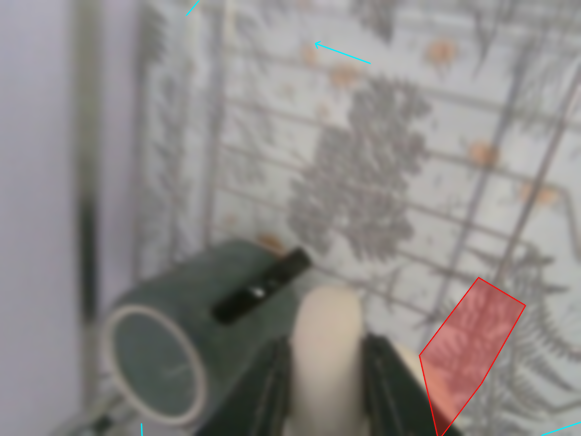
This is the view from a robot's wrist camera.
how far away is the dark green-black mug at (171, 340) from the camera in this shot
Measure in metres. Somewhere near 0.204 m.
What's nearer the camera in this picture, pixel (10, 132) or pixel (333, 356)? Pixel (333, 356) sits closer.
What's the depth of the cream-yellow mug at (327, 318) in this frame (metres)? About 0.097 m from the camera.
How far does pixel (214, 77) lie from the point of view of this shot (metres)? Approximately 0.285 m.
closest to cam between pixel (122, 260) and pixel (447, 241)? Pixel (447, 241) is closer.
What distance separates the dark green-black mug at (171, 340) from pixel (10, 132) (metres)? ~0.170 m
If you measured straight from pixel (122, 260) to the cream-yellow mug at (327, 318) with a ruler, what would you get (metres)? Somewhere around 0.315 m.
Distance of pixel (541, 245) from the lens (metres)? 0.213 m, roughly.
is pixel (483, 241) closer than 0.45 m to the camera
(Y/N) Y
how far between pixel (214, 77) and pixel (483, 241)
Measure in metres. 0.213 m or so.
